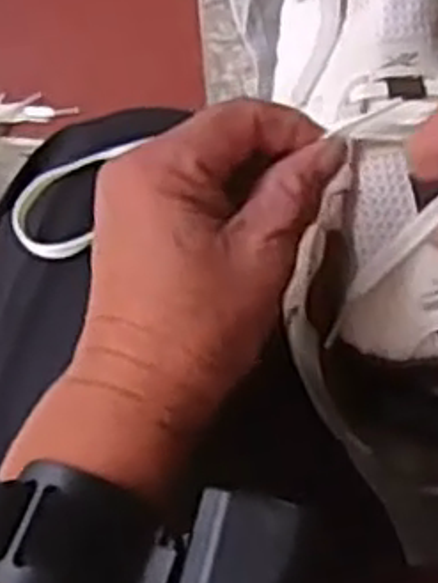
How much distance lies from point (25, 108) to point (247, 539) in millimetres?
644

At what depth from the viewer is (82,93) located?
911mm

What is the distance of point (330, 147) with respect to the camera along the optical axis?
0.379m

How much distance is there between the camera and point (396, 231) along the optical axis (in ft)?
1.388

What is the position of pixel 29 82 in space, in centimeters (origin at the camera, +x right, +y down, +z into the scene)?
(-15.6, -17.2, 92.0)

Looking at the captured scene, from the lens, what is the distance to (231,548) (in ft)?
1.080

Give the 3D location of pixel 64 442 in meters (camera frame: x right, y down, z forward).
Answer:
(-0.045, 0.043, 0.342)

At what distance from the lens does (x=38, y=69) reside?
923 millimetres

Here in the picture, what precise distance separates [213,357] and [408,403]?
12.2 cm

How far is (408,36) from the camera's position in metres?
0.444

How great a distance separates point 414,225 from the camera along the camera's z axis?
413 millimetres

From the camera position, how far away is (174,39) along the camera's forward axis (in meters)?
0.925

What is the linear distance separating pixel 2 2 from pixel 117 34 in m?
0.104

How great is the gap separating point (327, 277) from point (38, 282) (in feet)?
0.394

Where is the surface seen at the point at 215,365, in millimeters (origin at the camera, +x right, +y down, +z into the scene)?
(-1, 22, 347)

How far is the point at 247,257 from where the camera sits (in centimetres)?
35.0
